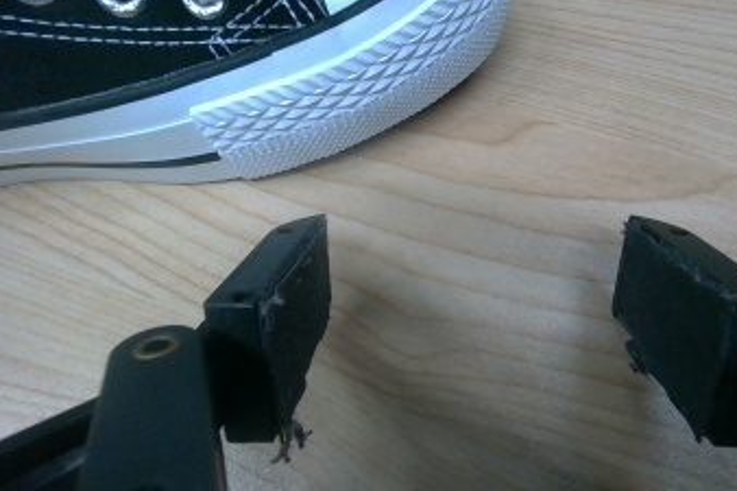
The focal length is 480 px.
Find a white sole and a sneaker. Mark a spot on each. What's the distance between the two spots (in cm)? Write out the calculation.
White sole: at (269, 116), depth ≈ 11.0 cm
Sneaker: at (155, 73), depth ≈ 10.6 cm
Gap across the image ≈ 2.6 cm
Depth gap = 11.0 - 10.6 = 0.4 cm
Distance = sqrt(gap across the image^2 + depth gap^2) = sqrt(2.6^2 + 0.4^2) = 2.6 cm
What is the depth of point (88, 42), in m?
0.103
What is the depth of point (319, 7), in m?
0.104
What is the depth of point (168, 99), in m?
0.106
